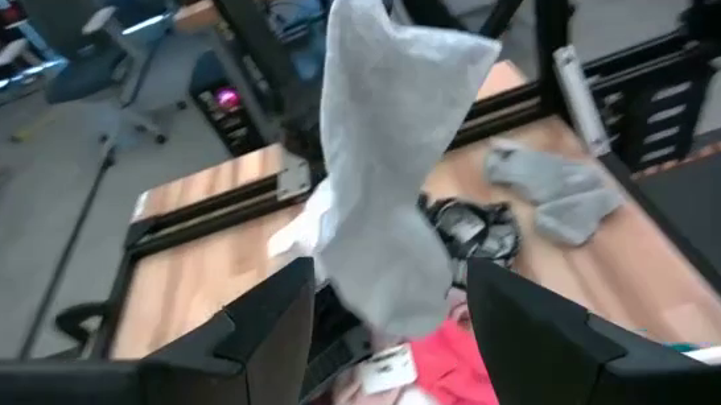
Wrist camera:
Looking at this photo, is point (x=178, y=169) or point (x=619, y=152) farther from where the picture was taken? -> point (x=178, y=169)
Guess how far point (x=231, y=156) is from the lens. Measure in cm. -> around 238.4 cm
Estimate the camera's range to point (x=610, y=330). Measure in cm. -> around 6.8 cm
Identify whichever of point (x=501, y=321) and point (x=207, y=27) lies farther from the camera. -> point (x=207, y=27)
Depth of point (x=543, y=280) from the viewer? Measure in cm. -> around 47.3 cm
